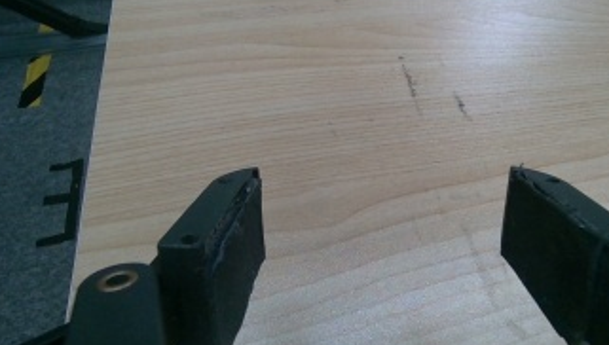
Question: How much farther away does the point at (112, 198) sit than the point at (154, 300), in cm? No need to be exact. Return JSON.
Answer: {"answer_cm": 11}

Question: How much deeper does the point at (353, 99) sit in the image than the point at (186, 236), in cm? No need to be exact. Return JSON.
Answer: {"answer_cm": 12}

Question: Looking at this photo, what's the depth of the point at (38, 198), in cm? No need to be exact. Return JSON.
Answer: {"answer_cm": 91}

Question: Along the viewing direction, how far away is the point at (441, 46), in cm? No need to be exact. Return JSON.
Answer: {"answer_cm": 22}

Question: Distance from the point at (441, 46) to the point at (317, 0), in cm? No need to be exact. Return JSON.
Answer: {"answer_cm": 8}

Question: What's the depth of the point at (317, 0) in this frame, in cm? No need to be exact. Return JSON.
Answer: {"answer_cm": 24}

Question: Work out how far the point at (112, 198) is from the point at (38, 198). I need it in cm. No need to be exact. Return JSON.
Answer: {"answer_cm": 87}

